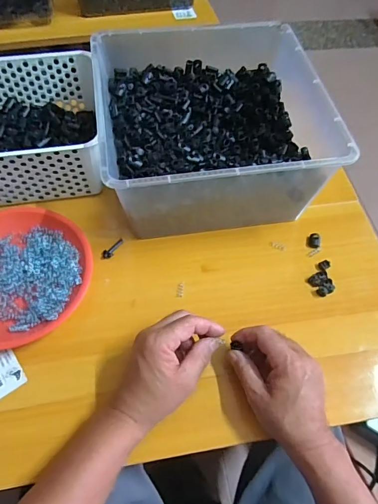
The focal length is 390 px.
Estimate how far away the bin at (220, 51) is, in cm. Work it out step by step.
Edge pixels: (98, 145), (356, 145)
Real span ~ 37.8 cm
Apparent span = 356 - 98 = 258 px
Depth = focal length * real span / apparent span = 390 * 37.8 / 258 = 57.1 cm
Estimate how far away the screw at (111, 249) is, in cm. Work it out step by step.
Edge pixels: (101, 257), (123, 241)
Real span ~ 3.8 cm
Apparent span = sqrt((123 - 101)**2 + (257 - 241)**2) = 27 px
Depth = focal length * real span / apparent span = 390 * 3.8 / 27 = 54.9 cm
